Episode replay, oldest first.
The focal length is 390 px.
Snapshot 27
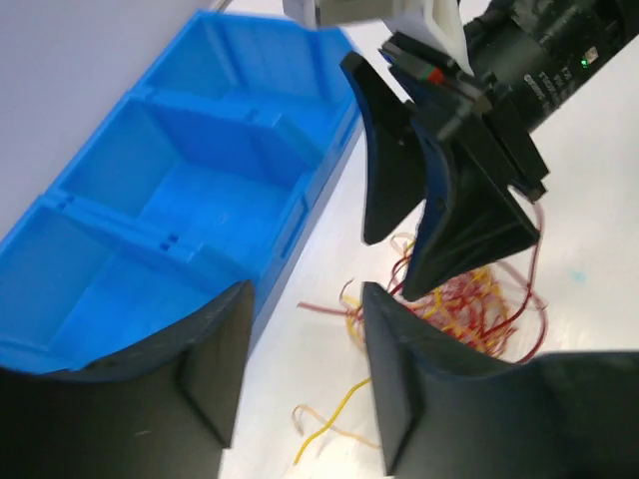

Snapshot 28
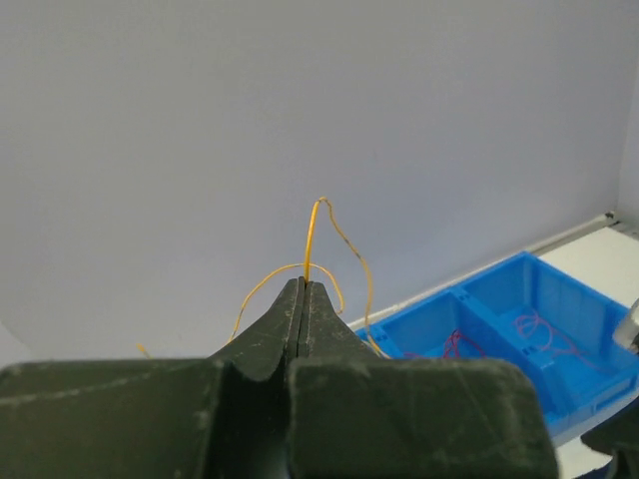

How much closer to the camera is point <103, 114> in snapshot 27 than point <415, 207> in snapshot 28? 13 cm
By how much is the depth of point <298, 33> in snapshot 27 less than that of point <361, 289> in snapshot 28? 32 cm
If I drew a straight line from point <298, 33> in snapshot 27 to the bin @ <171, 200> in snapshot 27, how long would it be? 26 cm
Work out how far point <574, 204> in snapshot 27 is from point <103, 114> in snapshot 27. 65 cm
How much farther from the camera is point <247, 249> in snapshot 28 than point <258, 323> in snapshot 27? 27 cm
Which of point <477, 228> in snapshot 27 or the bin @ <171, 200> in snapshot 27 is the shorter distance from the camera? Point <477, 228> in snapshot 27
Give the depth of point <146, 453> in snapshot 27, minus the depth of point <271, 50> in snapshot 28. -48 cm
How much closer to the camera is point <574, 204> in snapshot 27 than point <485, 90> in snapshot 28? 26 cm
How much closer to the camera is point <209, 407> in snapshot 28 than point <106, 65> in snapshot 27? 54 cm
